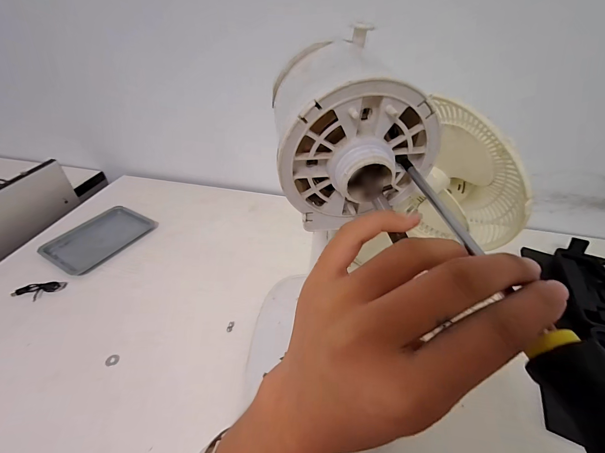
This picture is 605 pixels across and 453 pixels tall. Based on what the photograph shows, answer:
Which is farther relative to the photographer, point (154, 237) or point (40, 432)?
point (154, 237)

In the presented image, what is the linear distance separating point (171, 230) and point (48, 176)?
0.309 metres

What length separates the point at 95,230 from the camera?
0.569 m

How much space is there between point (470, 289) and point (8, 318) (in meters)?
0.609

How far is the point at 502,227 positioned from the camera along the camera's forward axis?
35.1cm

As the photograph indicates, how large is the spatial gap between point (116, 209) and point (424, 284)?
0.687 meters

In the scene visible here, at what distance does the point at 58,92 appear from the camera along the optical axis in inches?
34.57

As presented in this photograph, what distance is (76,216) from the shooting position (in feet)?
1.944

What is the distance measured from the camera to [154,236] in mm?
559

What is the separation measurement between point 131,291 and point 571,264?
75.4 cm

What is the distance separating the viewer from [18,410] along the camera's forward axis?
1.086 feet

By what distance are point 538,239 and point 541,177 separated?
13.9cm

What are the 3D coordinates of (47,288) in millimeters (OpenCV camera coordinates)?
(-414, 100, 456)

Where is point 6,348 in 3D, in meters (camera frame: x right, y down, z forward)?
(-0.414, 0.171, 0.393)

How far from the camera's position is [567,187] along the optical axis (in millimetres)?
587

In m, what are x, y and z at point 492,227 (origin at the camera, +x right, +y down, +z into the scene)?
(0.246, 0.002, 0.363)

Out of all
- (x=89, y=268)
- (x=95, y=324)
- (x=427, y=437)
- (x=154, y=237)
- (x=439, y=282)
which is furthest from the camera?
(x=154, y=237)

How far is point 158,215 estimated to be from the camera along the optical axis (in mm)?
607

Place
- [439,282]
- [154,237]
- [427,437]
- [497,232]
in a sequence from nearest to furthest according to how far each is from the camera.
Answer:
[439,282] → [427,437] → [497,232] → [154,237]

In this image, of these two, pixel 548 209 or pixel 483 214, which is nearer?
pixel 483 214

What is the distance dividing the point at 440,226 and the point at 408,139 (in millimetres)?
301

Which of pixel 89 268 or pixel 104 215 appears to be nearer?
pixel 89 268

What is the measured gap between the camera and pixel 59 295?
0.456 m
